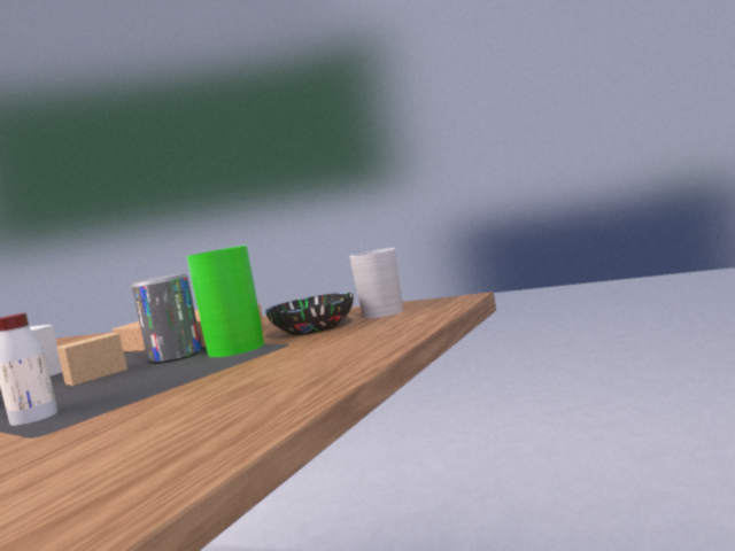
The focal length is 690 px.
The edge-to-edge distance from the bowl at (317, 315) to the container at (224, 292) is 1.3 cm.
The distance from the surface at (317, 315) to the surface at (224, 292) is 12.4 cm.
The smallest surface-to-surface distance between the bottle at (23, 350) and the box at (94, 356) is 11.3 cm.
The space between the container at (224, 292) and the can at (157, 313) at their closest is 1.6 cm.
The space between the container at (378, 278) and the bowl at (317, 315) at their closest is 1.0 cm.
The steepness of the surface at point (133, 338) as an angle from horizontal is 90°.
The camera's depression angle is 6°.
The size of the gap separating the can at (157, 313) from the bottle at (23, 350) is 17.5 cm.
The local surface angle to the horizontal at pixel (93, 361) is 90°.
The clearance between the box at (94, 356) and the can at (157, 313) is 2.8 cm.
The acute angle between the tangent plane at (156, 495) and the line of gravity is 90°.
